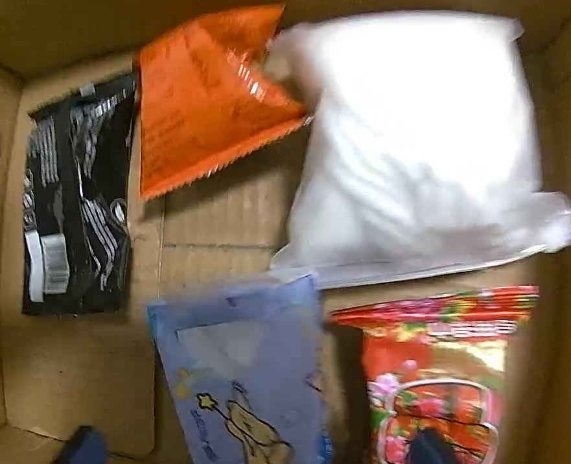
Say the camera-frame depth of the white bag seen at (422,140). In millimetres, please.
110 mm.
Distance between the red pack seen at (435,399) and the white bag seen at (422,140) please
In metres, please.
0.086 m.
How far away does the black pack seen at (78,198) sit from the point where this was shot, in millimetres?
178 mm.
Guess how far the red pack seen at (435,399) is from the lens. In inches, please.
4.9 in.
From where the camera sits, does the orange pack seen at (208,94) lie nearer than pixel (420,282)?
Yes.
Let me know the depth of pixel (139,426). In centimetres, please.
16.9 cm.
